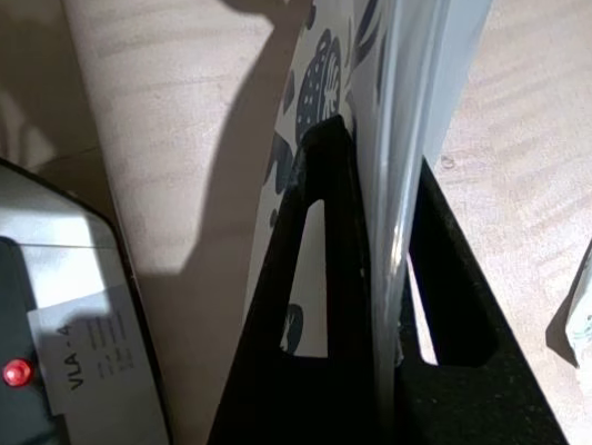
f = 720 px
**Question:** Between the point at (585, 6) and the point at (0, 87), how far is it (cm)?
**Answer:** Roughly 90.4 centimeters

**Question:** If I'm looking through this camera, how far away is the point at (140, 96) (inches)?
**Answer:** Roughly 9.6 inches

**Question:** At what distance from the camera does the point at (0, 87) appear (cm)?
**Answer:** Roughly 99.8 centimeters

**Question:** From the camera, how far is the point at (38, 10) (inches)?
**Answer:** Roughly 40.4 inches

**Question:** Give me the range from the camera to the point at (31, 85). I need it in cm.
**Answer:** Roughly 100.8 centimeters

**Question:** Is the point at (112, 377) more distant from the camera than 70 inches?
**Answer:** No

